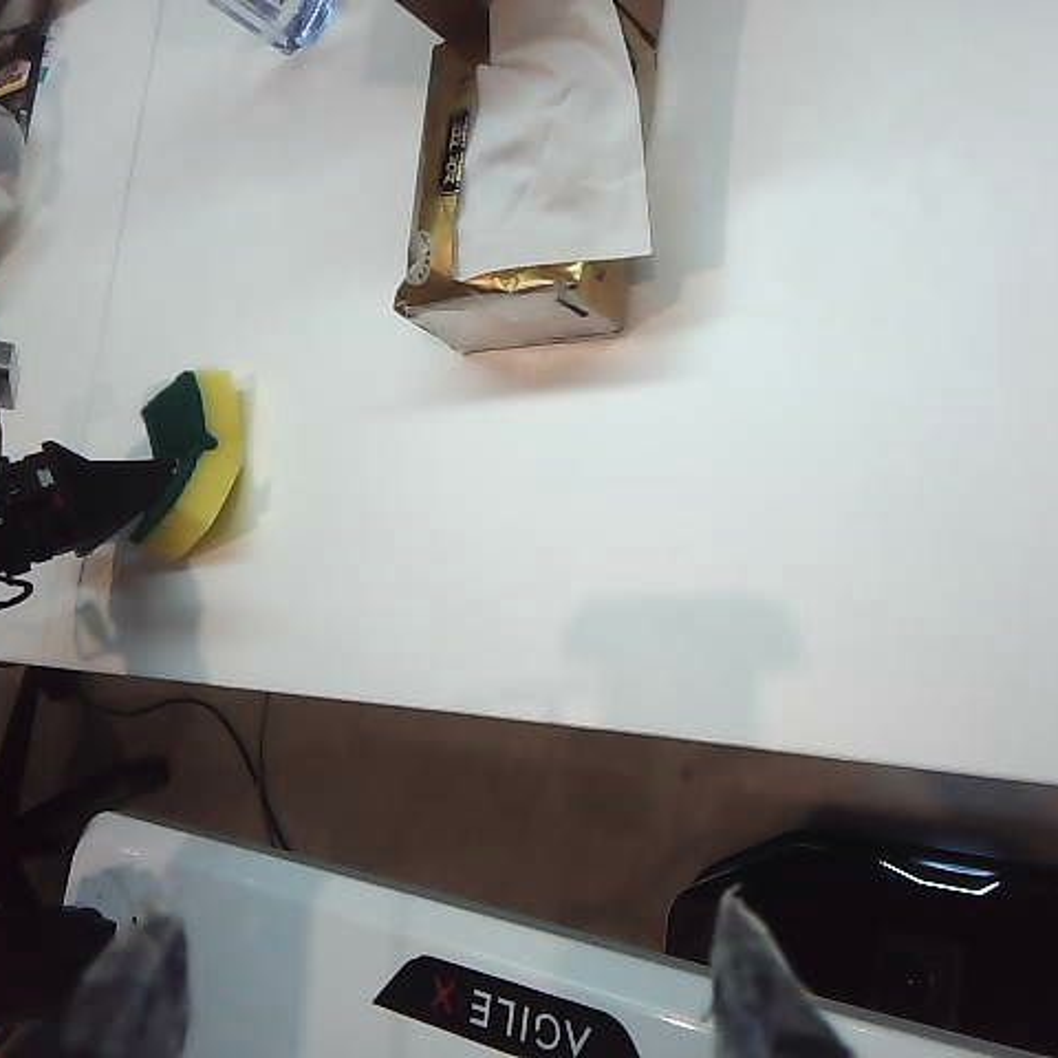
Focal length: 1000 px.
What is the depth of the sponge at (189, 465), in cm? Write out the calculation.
Real span ≈ 11.2 cm
Opposite edges: (183, 555), (197, 373)
Span in the image = √((197 - 183)² + (555 - 373)²) = 183 px
Distance = focal length · real span / span in the image = 1000 · 11.2 / 183 = 61.2 cm
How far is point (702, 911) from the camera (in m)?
1.116
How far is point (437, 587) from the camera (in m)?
0.492
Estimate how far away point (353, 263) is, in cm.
57.9
